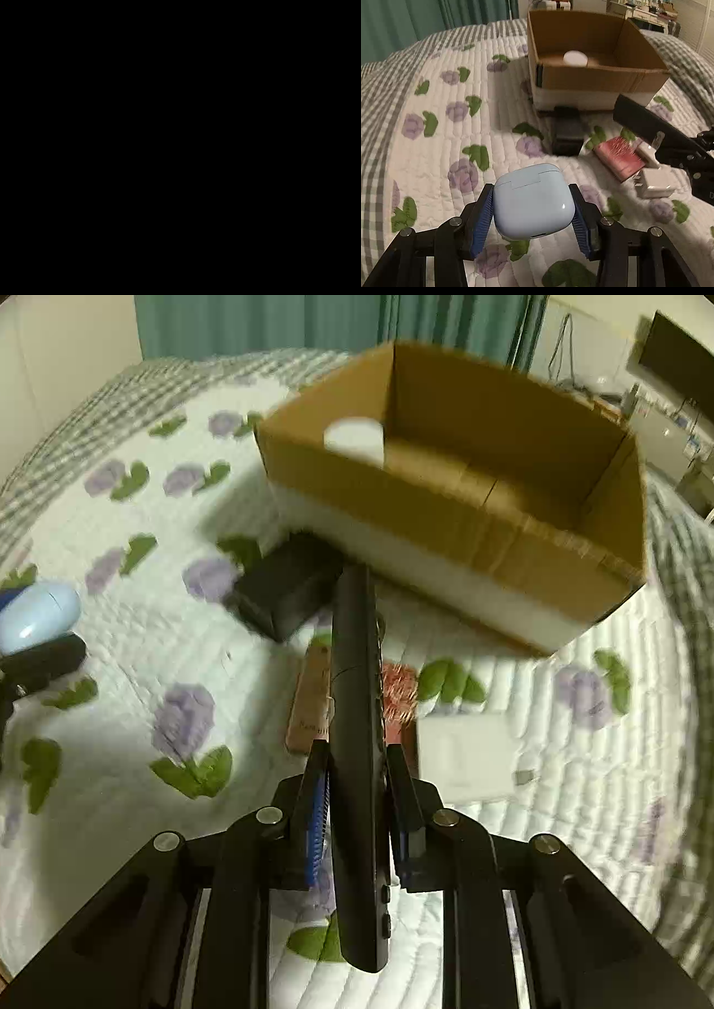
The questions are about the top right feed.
> How far is the blue earbud case seen at [531, 202] located from point [392, 172] in cm?
about 16.9cm
> How far is the bed seen at [429, 164] located from point [543, 250] in cm?
about 16.6cm
> How far is point [612, 9] located from point [520, 202] in cm?
about 237.9cm
> How far is point [481, 262] located from point [448, 140] in cm?
about 16.6cm
> What is the depth value of the blue earbud case seen at [531, 202] in cm?
about 8.6cm
